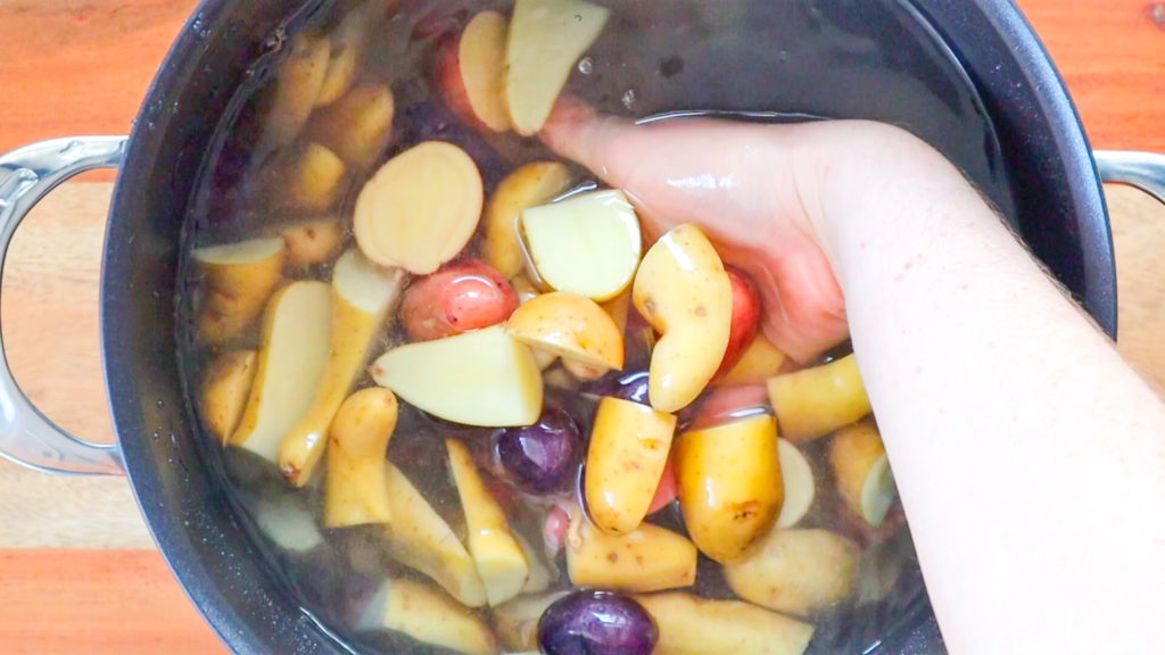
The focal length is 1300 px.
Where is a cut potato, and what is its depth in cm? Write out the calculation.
Position in the image: (345, 357)
Edge pixels: (294, 484), (376, 266)
Apparent size = √((376 - 294)² + (484 - 266)²) = 233 px
Actual size ≈ 6.8 cm
Depth = focal length × actual size / apparent size = 1300 × 6.8 / 233 = 37.9 cm
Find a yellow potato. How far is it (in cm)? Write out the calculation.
Position in the image: (683, 314)
Edge pixels: (683, 407), (685, 225)
Apparent size = √((685 - 683)² + (407 - 225)²) = 182 px
Actual size ≈ 5.1 cm
Depth = focal length × actual size / apparent size = 1300 × 5.1 / 182 = 36.4 cm
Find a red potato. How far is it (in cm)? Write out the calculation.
Position in the image: (456, 300)
Edge pixels: (402, 316), (513, 288)
Apparent size = √((513 - 402)² + (316 - 288)²) = 114 px
Actual size ≈ 3.3 cm
Depth = focal length × actual size / apparent size = 1300 × 3.3 / 114 = 37.6 cm
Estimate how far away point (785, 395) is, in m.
0.387
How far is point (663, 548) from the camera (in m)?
0.377
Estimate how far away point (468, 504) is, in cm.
37.9
